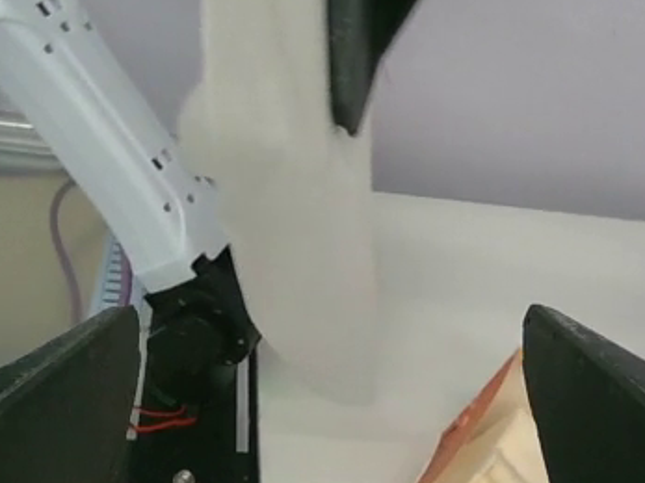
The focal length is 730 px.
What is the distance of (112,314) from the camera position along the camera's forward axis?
13.7 cm

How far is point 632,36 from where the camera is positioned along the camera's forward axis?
0.724m

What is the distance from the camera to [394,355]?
2.040 ft

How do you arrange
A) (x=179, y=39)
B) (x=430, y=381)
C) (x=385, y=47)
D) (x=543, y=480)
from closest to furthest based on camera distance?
(x=385, y=47), (x=543, y=480), (x=430, y=381), (x=179, y=39)

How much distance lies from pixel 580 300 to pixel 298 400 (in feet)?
1.051

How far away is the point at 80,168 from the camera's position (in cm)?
43.1

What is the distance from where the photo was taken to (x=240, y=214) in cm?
16.0

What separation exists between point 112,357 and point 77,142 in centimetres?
31.7

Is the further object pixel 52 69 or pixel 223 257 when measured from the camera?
pixel 223 257

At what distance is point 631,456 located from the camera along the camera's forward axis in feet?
0.306

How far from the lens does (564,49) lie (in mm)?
730

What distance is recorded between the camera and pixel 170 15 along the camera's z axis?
683mm

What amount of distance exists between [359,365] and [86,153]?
0.270 meters

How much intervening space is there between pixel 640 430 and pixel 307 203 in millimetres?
101

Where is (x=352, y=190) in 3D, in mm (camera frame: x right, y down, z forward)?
(8, -14, 200)

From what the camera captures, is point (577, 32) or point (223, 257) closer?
point (223, 257)

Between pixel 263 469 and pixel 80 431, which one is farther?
pixel 263 469

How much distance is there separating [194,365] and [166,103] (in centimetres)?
35.5

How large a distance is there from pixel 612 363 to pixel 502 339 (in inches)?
22.46

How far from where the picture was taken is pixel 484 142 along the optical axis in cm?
80.3

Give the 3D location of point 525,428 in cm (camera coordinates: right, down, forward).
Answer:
(12.7, 11.7, 45.5)

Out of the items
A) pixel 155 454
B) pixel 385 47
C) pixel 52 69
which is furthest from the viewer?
pixel 155 454

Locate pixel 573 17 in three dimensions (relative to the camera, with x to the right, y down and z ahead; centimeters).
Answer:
(24.7, -22.0, 70.8)
